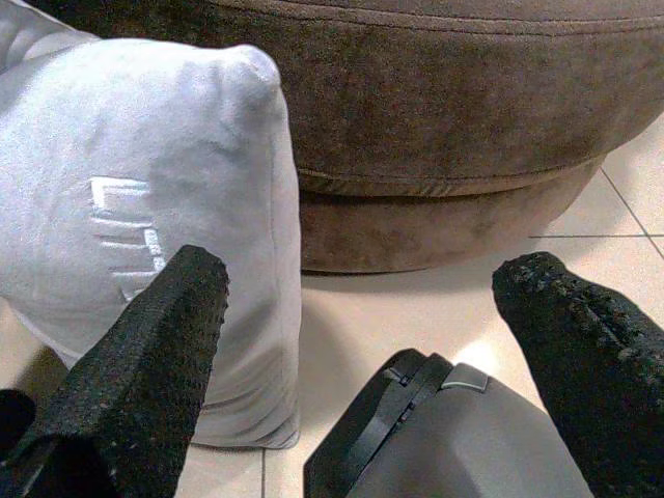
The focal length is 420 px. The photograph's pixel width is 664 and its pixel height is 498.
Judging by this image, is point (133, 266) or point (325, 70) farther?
point (325, 70)

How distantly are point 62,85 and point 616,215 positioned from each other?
775mm

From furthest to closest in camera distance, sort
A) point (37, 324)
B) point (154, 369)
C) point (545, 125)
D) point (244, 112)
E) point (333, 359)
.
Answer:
point (333, 359), point (545, 125), point (37, 324), point (244, 112), point (154, 369)

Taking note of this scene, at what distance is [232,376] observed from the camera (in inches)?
10.71

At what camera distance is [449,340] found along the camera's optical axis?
0.52m

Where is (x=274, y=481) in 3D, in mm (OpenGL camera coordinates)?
(-57, -231, -419)

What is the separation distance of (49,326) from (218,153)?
161mm

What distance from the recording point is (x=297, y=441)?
0.43 m

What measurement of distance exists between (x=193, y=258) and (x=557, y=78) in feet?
1.01

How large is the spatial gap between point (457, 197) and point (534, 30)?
162mm

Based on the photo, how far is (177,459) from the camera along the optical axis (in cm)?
7.2

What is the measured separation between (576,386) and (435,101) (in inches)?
10.33

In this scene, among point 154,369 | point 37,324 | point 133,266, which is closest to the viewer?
point 154,369

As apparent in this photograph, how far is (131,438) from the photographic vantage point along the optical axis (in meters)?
0.06

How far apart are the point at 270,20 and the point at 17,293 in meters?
0.20

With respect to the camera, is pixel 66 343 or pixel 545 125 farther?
pixel 545 125

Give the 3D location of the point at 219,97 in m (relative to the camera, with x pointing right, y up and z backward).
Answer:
(-0.041, 0.054, -0.152)

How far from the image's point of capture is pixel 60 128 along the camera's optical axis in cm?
17.1

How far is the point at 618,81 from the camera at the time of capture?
12.51 inches

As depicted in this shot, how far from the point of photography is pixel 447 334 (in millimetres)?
523

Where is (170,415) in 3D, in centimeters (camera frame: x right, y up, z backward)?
(-2.7, -2.8, -7.0)

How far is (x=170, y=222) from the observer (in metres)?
0.17

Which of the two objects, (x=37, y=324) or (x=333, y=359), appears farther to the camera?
(x=333, y=359)
